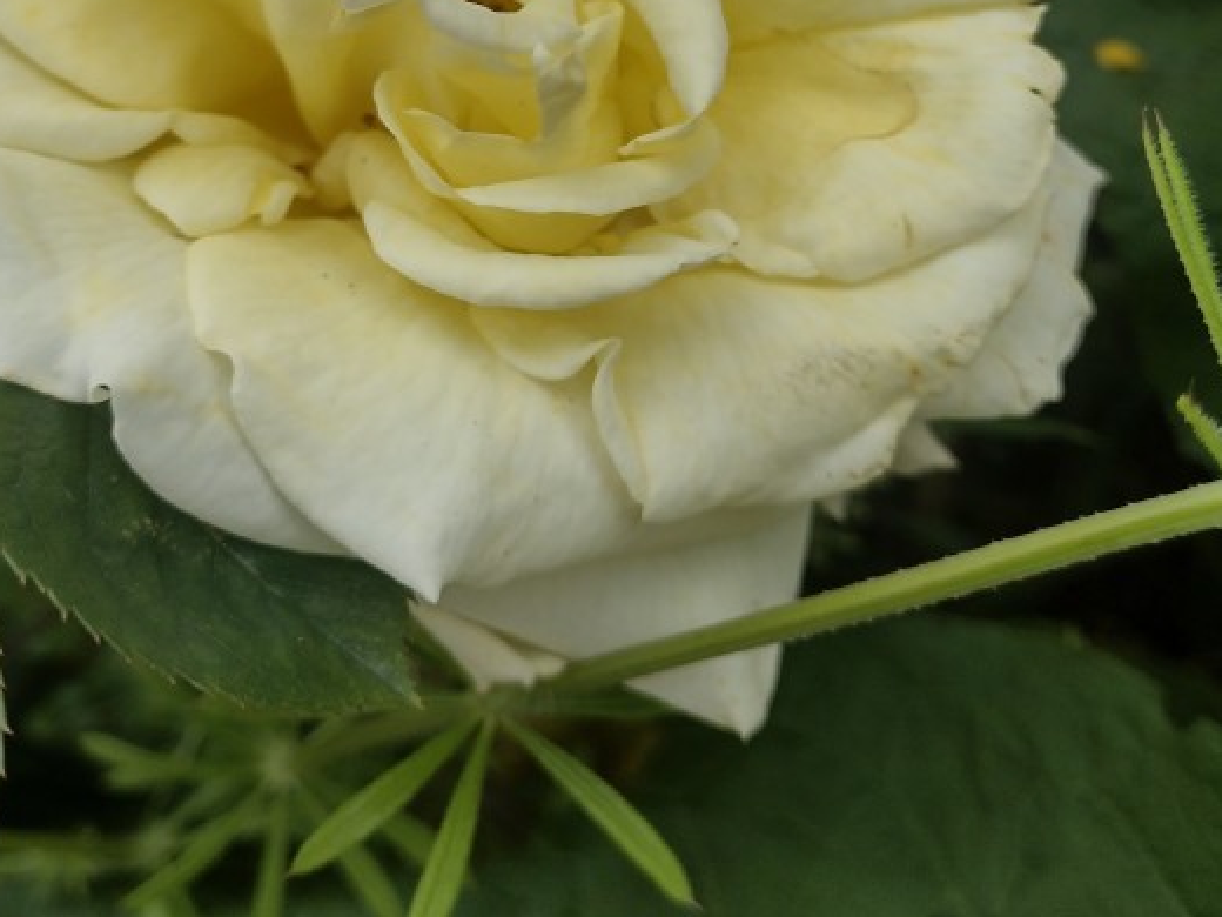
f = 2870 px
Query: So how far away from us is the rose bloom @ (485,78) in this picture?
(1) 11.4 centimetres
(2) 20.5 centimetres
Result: (2) 20.5 centimetres
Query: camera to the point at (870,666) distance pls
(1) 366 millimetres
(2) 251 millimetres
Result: (2) 251 millimetres
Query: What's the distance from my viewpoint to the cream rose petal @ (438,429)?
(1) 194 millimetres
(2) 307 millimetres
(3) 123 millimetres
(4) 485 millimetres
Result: (1) 194 millimetres
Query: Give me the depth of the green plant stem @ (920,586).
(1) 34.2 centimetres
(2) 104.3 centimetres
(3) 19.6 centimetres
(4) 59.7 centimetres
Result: (3) 19.6 centimetres
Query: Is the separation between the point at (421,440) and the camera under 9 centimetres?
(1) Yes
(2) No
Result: (2) No
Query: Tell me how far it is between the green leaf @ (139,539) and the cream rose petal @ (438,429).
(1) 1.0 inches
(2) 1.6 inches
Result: (1) 1.0 inches
